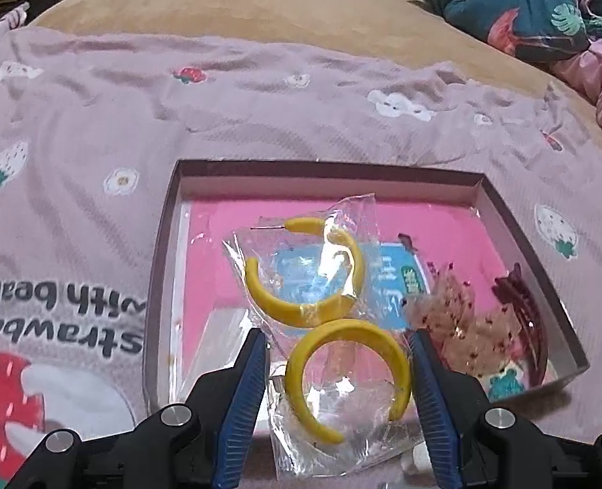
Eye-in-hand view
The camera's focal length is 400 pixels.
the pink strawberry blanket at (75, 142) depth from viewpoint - 367 mm
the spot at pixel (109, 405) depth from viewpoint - 216 mm
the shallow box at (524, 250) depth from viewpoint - 321 mm
